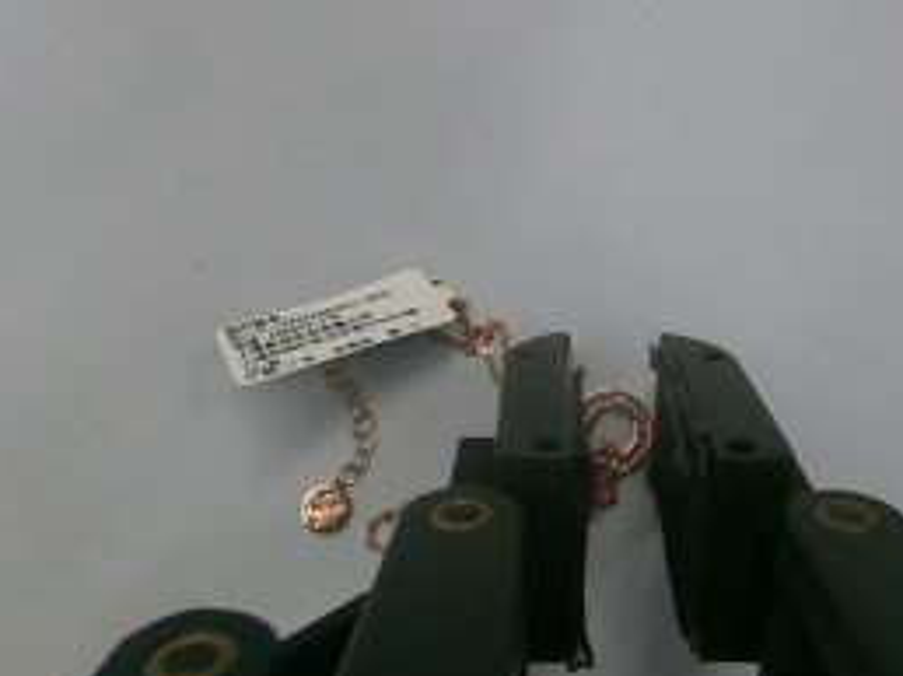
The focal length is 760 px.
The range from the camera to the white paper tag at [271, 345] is 10.7 centimeters.
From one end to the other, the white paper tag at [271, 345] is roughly 3.2 centimeters.
